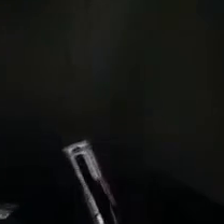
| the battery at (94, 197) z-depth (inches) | 4.8 |
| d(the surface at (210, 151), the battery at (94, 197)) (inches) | 1.8 |
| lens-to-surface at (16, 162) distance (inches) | 4.6 |
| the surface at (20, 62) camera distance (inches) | 4.7 |
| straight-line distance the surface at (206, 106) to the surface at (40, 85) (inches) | 2.4 |
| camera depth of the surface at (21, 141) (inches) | 4.6 |
